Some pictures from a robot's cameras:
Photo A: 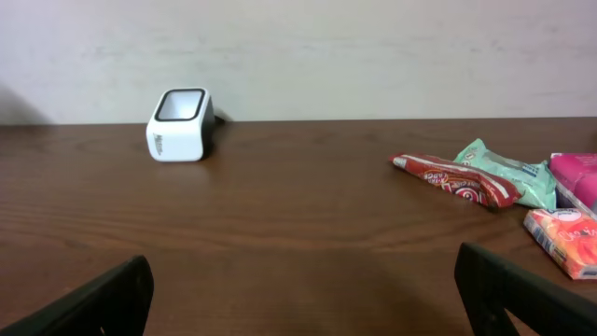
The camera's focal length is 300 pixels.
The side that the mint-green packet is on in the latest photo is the right.
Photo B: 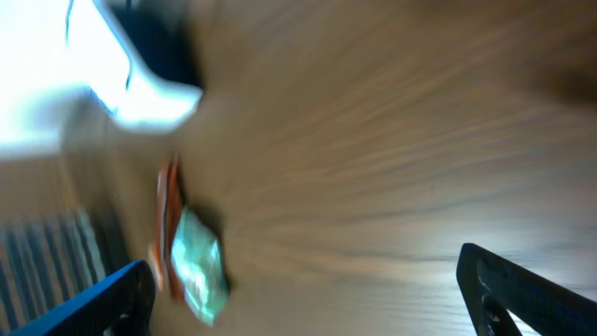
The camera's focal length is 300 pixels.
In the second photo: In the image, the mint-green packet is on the left.
